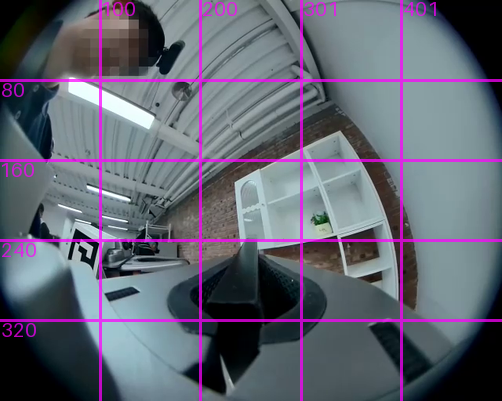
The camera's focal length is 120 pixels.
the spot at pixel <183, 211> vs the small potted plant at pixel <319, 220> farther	spot at pixel <183, 211>
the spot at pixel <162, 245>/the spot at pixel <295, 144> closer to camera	spot at pixel <295, 144>
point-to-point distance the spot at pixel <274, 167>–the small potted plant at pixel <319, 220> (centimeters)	56.4
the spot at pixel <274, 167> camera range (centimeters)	100.4
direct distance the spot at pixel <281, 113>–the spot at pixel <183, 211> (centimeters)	267.1
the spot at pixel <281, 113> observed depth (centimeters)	109.9
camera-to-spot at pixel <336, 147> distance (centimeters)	79.0
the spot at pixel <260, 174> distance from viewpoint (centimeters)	100.6
